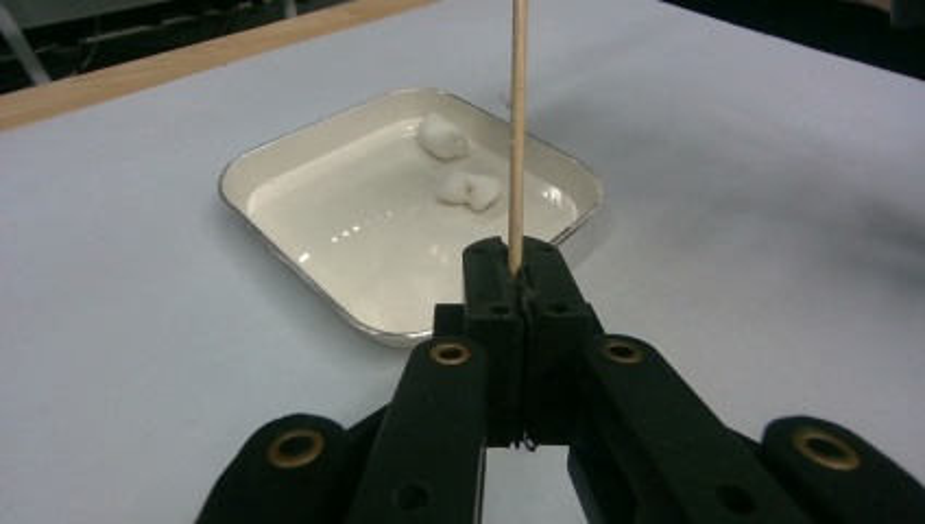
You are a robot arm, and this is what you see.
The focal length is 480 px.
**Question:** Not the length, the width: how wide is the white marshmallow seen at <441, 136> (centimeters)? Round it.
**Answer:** About 2 cm.

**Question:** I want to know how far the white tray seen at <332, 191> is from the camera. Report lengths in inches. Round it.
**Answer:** The white tray seen at <332, 191> sits about 10 in away.

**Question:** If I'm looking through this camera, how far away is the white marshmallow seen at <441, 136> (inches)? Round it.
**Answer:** I'd estimate 11 in.

